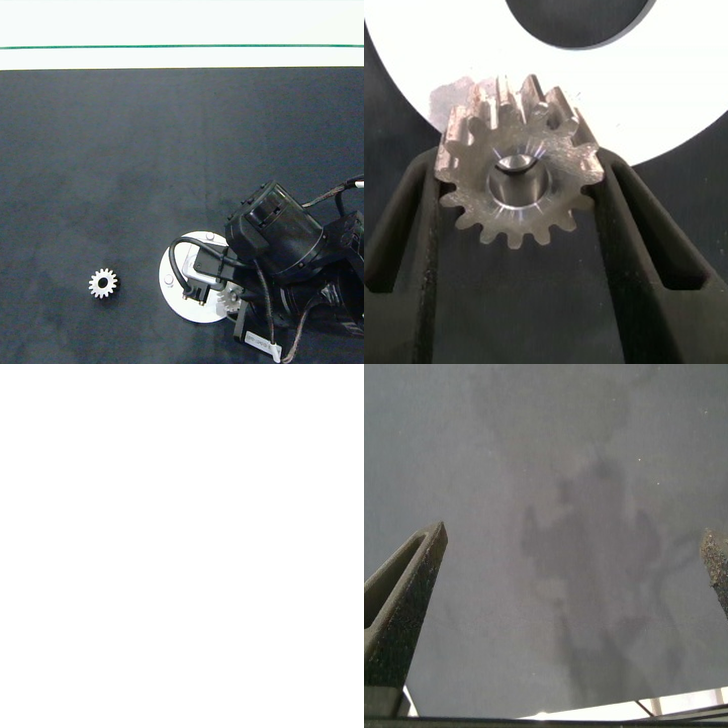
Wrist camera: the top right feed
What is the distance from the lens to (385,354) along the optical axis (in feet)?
0.206

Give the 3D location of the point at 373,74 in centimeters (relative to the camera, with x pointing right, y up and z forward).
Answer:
(-5.9, 3.7, 13.9)

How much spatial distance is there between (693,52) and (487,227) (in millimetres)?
87

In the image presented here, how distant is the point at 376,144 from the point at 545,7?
0.246ft

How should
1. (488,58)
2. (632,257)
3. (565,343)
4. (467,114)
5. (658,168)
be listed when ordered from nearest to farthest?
(632,257) < (467,114) < (488,58) < (658,168) < (565,343)

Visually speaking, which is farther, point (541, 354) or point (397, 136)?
point (541, 354)

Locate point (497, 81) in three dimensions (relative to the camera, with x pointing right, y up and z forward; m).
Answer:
(-0.014, 0.029, 0.121)

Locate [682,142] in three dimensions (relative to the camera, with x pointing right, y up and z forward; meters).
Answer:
(0.046, 0.013, 0.157)

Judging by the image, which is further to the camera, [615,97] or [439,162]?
[615,97]

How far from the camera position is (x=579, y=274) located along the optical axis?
0.184m

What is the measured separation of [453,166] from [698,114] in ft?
0.296

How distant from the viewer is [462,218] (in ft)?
0.366

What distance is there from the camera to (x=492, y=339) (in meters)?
0.193

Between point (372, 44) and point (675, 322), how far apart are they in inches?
4.76

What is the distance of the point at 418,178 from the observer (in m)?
0.102

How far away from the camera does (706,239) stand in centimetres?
18.4

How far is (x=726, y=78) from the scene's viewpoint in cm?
14.9

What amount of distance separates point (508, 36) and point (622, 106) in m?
0.044

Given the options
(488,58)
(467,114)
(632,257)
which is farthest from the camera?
(488,58)

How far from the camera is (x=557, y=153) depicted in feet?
0.352

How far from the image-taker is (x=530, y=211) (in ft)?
0.371

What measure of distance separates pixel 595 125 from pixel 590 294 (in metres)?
0.078

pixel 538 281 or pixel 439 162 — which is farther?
pixel 538 281
